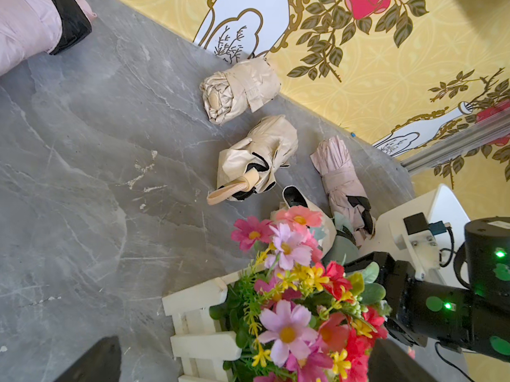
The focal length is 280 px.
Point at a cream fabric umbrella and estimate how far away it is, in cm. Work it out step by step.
Pixel: (246, 86)
Endpoints: (231, 68), (247, 107)
Span in the image = sqrt((247 - 231)^2 + (107 - 68)^2) = 42 px
Actual span ≈ 6.0 cm
Depth = focal length * actual span / span in the image = 280 * 6.0 / 42 = 40.0 cm
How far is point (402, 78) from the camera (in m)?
0.59
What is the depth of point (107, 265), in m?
0.27
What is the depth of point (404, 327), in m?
0.31
